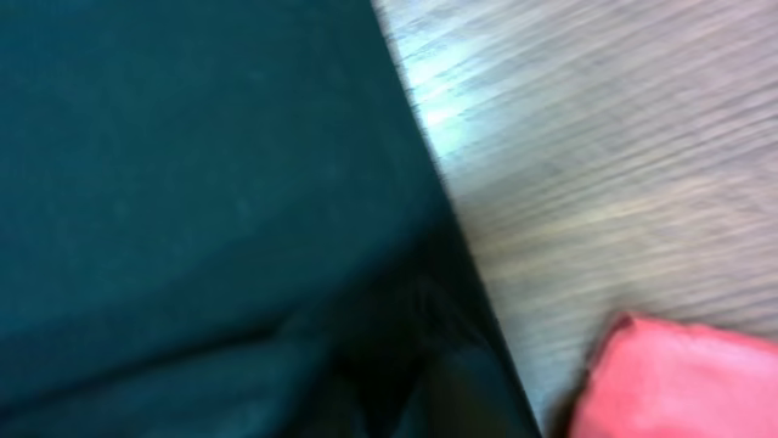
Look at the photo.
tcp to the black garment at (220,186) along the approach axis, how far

The forward offset of the black garment at (220,186) from the gripper's fingertips along the approach axis is 3.5 in.

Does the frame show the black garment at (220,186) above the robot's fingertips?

Yes.

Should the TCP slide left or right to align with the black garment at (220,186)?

Relative to my fingers, the black garment at (220,186) is on my left.

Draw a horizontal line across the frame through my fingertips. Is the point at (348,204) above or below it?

In the frame, the point at (348,204) is above the fingertips.

